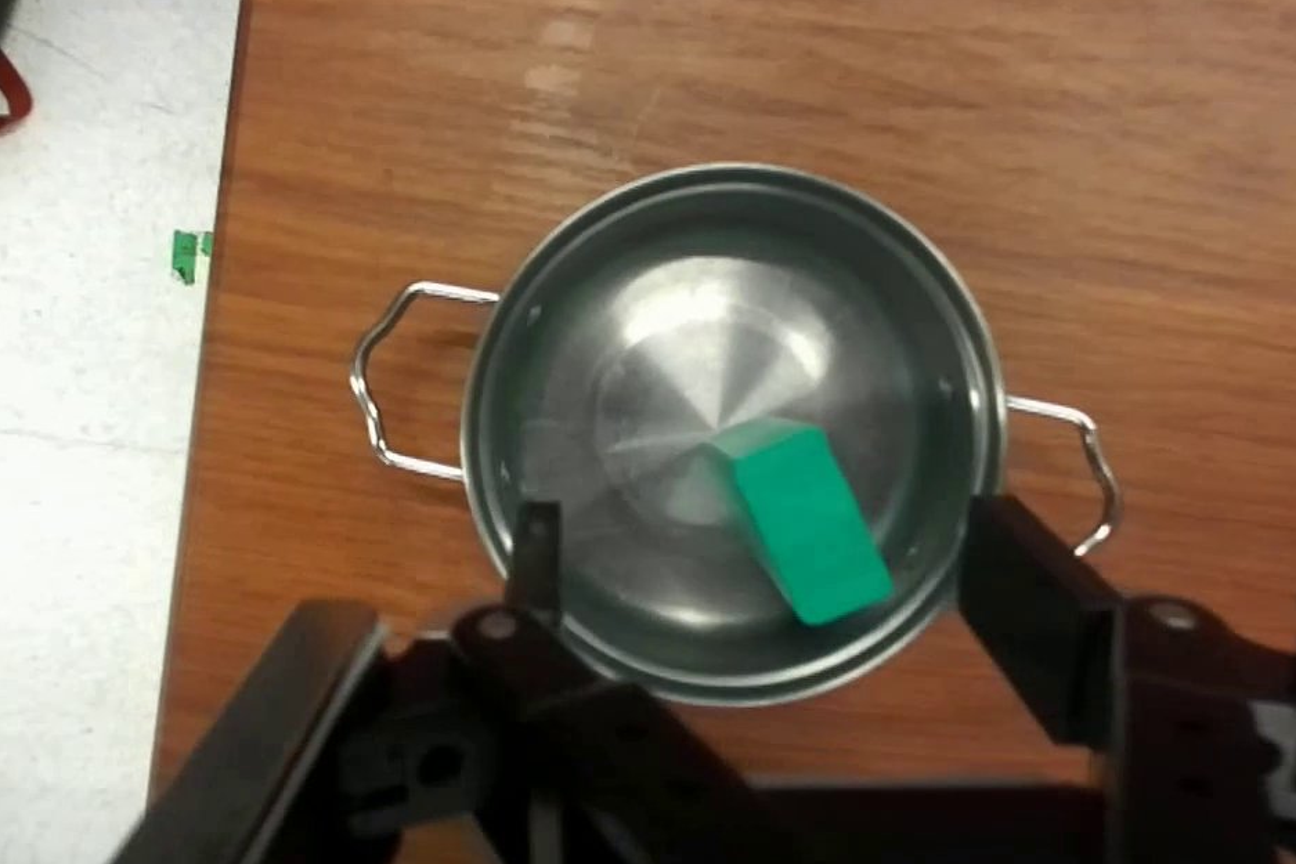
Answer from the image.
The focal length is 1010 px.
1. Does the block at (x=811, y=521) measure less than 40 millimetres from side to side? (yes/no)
yes
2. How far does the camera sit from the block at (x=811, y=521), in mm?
180 millimetres
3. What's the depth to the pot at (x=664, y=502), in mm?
204 millimetres
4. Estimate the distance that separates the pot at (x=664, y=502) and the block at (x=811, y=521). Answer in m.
0.035 metres
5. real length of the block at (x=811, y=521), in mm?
40 millimetres
